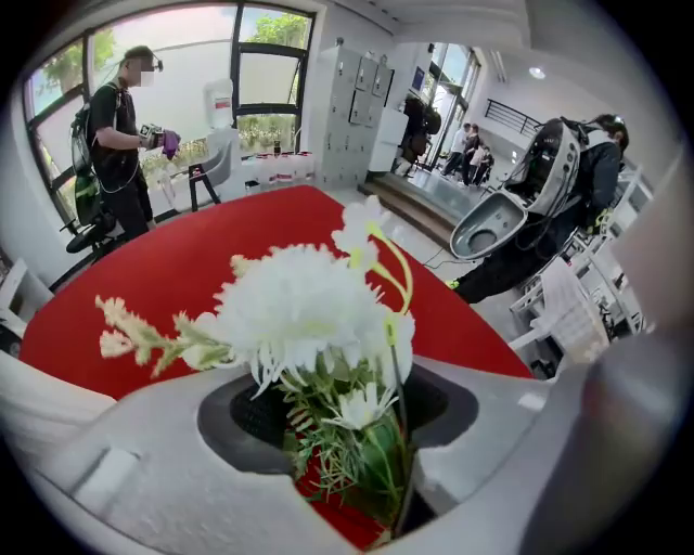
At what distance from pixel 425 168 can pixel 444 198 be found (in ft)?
6.561

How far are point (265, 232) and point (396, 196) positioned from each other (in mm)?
2540

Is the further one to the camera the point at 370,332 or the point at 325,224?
the point at 325,224

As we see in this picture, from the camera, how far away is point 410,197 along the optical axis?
7.055ft

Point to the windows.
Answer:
(172, 81)

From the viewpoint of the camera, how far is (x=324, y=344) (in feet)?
0.252

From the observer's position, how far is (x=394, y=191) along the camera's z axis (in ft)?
7.559

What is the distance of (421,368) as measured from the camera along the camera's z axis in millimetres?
74

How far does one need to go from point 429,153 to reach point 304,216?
503.5cm

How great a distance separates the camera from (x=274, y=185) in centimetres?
189.6

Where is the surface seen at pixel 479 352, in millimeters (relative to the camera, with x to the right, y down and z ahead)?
(153, 87, 141)

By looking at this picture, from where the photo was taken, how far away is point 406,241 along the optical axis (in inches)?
69.55

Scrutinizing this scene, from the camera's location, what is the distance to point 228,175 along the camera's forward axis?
94.5 cm

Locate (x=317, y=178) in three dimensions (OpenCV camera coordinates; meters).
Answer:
(-0.358, -1.351, 2.078)

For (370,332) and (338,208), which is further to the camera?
(338,208)

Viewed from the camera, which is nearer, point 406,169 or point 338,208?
point 338,208

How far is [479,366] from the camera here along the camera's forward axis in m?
0.130

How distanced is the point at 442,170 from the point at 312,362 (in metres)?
5.515
